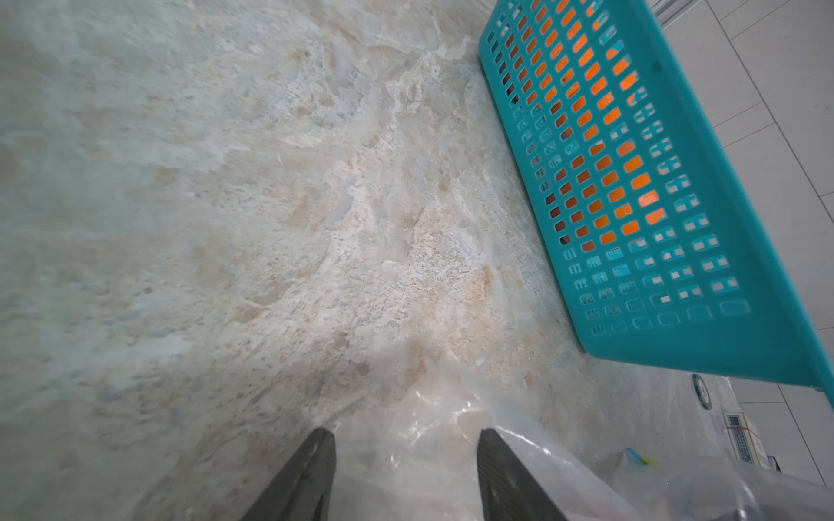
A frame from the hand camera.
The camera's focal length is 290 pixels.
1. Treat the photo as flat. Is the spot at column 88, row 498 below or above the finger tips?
below
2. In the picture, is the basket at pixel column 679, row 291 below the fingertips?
no
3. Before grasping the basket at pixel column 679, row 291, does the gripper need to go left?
no
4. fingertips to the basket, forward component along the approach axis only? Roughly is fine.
8 centimetres
